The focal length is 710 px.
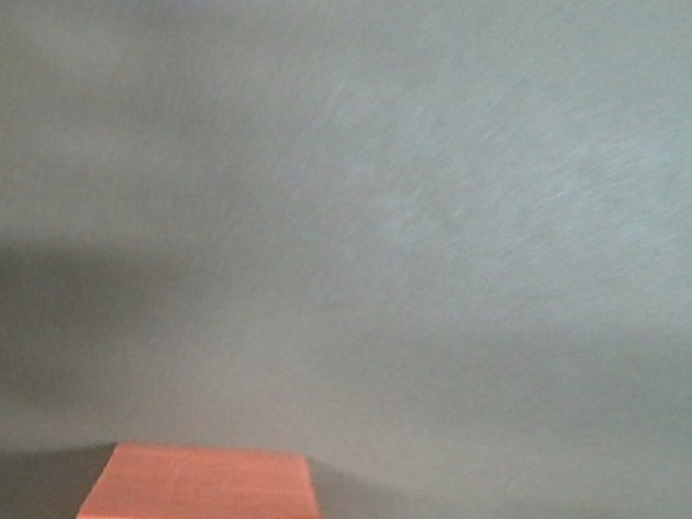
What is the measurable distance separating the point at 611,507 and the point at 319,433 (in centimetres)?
10.1

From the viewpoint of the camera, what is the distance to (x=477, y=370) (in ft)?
0.759

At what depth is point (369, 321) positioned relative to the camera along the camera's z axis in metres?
0.225

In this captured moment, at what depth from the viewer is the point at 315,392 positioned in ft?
0.732

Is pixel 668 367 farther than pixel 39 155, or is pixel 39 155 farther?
pixel 668 367

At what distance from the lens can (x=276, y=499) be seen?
18.1 cm

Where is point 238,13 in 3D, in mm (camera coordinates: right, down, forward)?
(-32, -72, 214)

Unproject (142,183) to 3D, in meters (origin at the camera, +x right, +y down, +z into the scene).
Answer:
(-0.061, -0.023, 0.212)

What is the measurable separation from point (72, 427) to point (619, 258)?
0.591 feet

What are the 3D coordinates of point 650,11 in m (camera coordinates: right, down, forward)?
(0.091, -0.074, 0.234)

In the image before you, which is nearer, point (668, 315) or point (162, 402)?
point (162, 402)

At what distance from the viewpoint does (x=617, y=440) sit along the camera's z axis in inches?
9.45

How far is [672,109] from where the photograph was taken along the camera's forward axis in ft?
0.777

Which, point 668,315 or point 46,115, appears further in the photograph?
point 668,315

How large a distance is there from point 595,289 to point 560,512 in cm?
7.4

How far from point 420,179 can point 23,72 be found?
0.123 meters

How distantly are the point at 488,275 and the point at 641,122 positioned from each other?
0.066 m

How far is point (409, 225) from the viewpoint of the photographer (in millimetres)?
226

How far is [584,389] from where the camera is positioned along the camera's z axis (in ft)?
0.779

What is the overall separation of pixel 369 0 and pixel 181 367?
0.406 feet

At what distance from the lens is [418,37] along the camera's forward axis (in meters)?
0.223
